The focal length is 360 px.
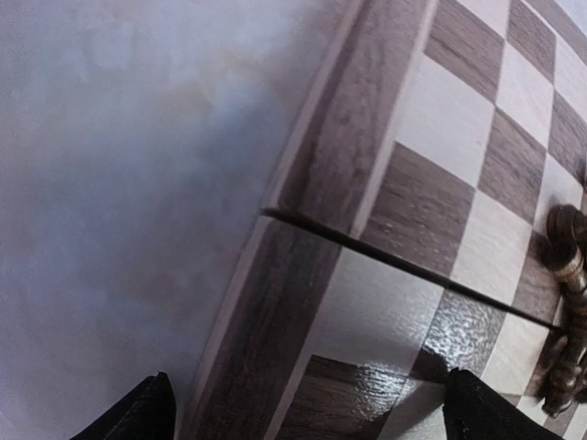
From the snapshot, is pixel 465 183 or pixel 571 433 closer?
pixel 465 183

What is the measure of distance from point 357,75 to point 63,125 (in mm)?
86

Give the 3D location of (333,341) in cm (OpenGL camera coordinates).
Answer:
(1.0, -3.0, -8.3)

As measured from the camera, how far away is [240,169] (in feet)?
0.34

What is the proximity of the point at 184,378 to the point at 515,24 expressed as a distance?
0.17 meters

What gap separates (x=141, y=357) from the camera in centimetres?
9.6

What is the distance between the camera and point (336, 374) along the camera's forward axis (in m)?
0.08

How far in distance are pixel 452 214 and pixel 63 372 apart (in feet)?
0.42

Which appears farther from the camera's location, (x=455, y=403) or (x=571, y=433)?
(x=571, y=433)

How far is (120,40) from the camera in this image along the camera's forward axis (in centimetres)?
9.2

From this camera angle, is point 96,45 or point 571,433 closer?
point 96,45

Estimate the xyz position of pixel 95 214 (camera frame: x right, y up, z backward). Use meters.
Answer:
(-0.057, 0.001, -0.092)

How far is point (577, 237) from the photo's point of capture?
9.5 centimetres

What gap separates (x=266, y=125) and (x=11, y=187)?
0.08m

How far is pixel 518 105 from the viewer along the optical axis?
0.10 m

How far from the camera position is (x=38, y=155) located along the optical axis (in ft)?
0.28

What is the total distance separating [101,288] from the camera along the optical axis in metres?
0.09

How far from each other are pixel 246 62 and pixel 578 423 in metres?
0.22

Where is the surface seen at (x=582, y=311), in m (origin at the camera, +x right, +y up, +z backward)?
(0.108, -0.034, -0.098)

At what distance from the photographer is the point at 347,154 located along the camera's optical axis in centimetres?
8.5

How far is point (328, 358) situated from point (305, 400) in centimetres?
1.3
